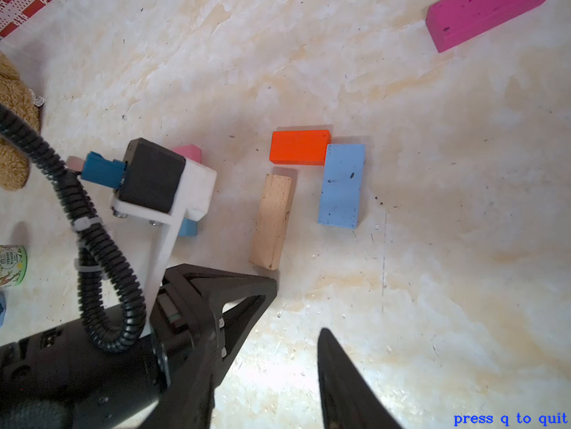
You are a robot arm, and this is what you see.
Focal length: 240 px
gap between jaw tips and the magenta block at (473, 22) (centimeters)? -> 23.1 centimeters.
